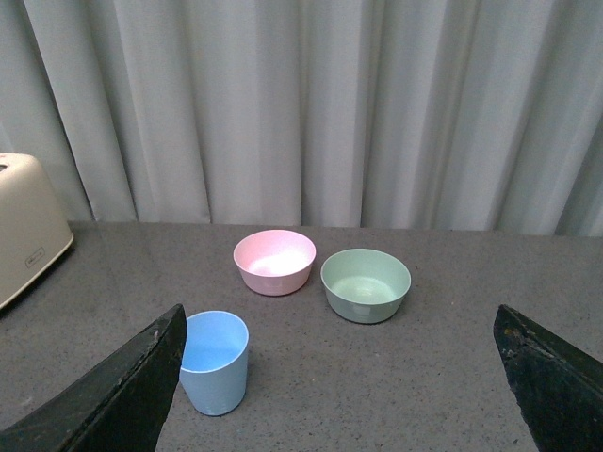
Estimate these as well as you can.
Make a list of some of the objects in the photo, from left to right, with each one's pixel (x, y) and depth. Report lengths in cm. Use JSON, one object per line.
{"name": "cream toaster", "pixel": [35, 232], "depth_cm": 54.2}
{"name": "blue cup", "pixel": [214, 365], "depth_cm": 41.6}
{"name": "pink bowl", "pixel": [269, 262], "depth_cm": 59.6}
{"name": "green bowl", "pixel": [363, 286], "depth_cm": 54.3}
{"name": "gray curtain", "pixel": [426, 114], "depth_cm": 60.1}

